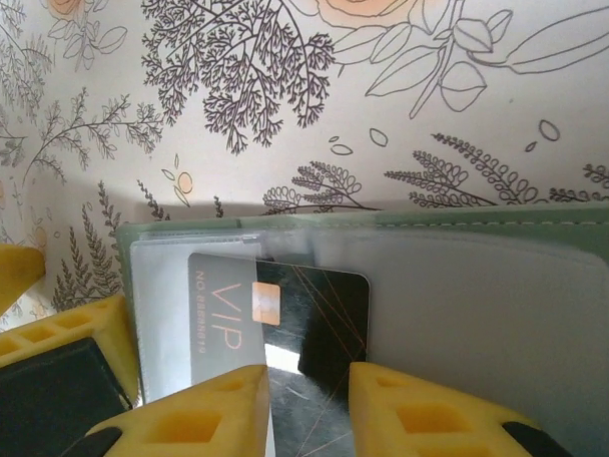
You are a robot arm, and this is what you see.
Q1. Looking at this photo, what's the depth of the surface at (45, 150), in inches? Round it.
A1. 8 inches, roughly.

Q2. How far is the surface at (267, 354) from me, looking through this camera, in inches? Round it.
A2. 4 inches from the camera.

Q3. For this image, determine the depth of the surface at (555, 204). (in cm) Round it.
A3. Its depth is about 7 centimeters.

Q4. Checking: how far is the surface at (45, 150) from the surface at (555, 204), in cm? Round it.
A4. 22 centimeters

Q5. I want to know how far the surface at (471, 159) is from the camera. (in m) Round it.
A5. The camera is 0.08 meters from the surface at (471, 159).

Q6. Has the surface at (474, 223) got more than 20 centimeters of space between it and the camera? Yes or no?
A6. no

